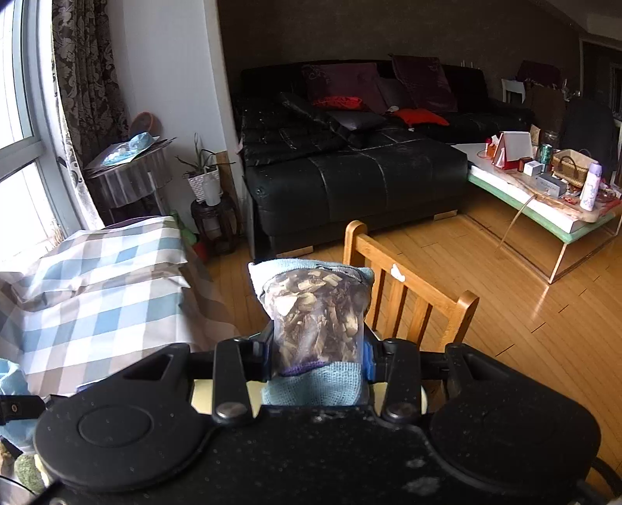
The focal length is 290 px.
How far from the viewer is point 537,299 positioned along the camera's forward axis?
85.0 cm

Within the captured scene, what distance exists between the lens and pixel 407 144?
1.25 m

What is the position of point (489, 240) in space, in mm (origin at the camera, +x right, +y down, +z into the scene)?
(782, -72, 1173)

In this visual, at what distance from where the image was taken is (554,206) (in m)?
0.81

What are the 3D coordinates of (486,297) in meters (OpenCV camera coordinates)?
(0.592, 0.147, 0.900)

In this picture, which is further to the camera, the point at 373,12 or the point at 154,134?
the point at 373,12

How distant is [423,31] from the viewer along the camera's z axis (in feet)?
6.80

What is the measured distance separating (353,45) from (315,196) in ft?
6.30

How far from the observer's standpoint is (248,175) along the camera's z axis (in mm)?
1144

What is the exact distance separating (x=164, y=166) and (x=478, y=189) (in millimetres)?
1674

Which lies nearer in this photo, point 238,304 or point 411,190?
point 238,304

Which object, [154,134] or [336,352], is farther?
[154,134]

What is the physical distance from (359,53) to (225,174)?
1.83 meters

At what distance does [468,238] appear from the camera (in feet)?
3.96

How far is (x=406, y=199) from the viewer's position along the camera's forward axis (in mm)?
1176

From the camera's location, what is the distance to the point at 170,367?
71 millimetres

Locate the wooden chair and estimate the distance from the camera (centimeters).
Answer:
[421,290], 34.9 centimeters

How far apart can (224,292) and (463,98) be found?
2.70 m
